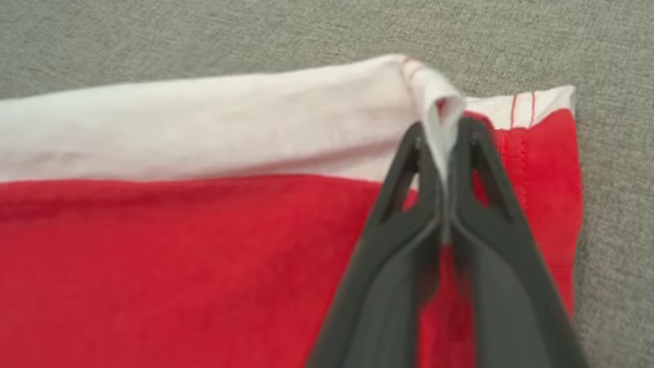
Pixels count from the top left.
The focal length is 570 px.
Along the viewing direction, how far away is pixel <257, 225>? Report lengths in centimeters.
I'd estimate 15.5 centimeters.

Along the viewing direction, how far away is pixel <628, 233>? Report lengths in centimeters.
I'd estimate 13.3 centimeters.

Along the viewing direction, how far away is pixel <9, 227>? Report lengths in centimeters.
I'd estimate 18.5 centimeters.

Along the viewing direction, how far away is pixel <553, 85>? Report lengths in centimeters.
I'd estimate 16.4 centimeters.

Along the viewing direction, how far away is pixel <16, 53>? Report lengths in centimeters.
I'd estimate 26.6 centimeters.

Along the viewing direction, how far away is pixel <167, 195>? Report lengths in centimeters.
I'd estimate 17.1 centimeters.

